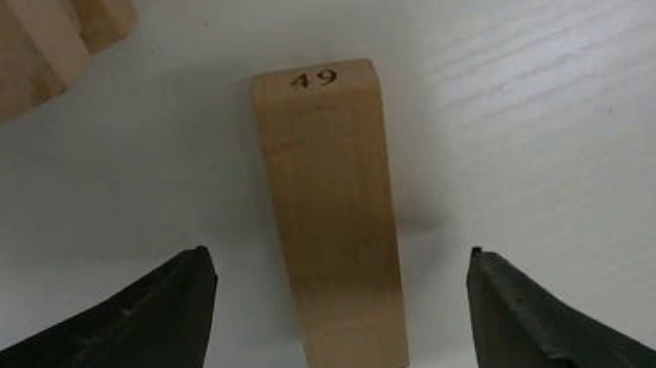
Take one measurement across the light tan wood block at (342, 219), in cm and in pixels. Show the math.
Real span ≈ 2.4 cm
Edge pixels: (278, 230), (393, 211)
Span in the image = √((393 − 278)² + (230 − 211)²) = 117 px
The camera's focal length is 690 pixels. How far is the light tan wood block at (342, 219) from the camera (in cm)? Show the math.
Distance = focal length × real span ÷ span in the image = 690 × 2.4 ÷ 117 = 14.2 cm
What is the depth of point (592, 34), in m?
0.14
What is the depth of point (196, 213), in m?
0.15
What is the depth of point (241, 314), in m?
0.17
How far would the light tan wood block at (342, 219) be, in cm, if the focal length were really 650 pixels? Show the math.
Distance = focal length × real span ÷ span in the image = 650 × 2.4 ÷ 117 = 13.3 cm
